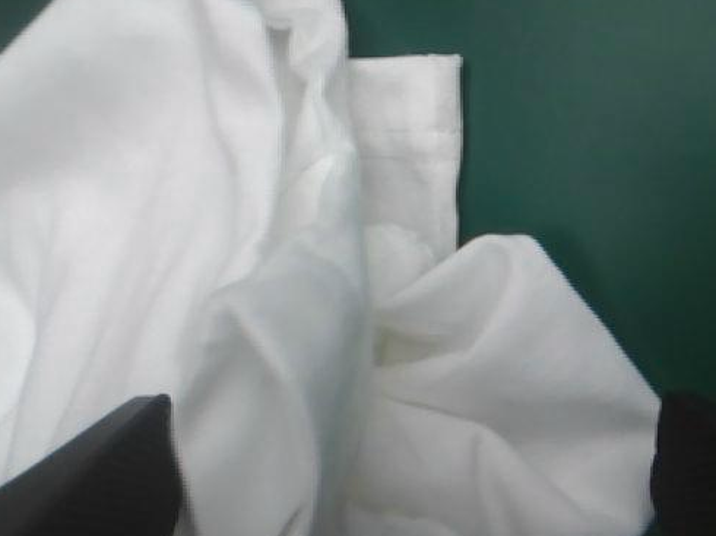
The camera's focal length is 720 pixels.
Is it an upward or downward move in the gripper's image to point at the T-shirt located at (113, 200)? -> up
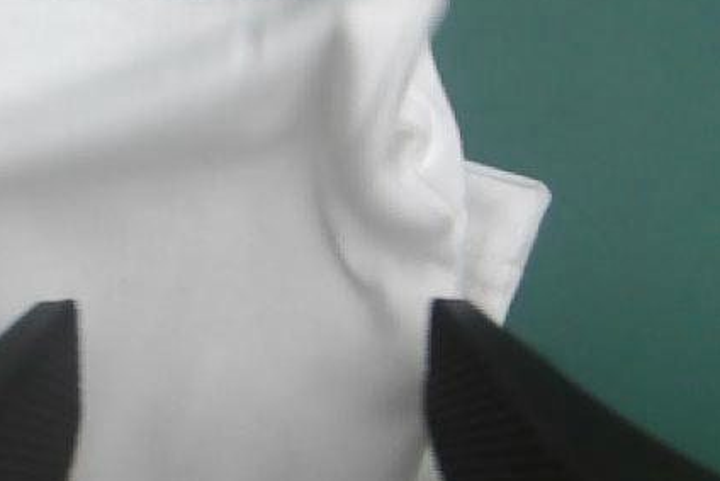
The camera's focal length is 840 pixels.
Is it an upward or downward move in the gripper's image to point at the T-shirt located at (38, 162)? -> up
